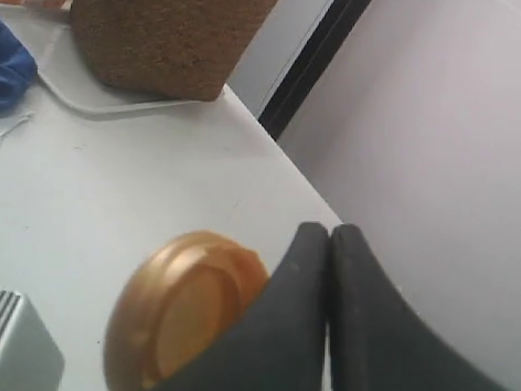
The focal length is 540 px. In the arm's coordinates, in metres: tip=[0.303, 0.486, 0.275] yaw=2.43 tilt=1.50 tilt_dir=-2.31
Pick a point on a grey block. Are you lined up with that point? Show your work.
Grey block: pixel (11, 356)
Going straight down, the gripper lands: below the picture
Error right in the picture ≈ -0.052 m
Error up in the picture ≈ -0.004 m
Picture right, in the arm's axes = (cos(yaw), sin(yaw)) = (cos(2.43), sin(2.43)) = (-0.757, 0.653)
Picture up, in the arm's axes = (-sin(yaw), cos(yaw)) = (-0.653, -0.757)
Move = error right × picture right + error up × picture up = -0.052 × (-0.757, 0.653) + (-0.004) × (-0.653, -0.757) = (0.042, -0.031) m
New position = tip + move = (0.303, 0.486) + (0.042, -0.031) = (0.345, 0.455) m
Length of the move = √(0.042² + (-0.031)²) = 0.052 m
Lined up (within 0.02 m)? 0.052 ≥ 0.02, so no
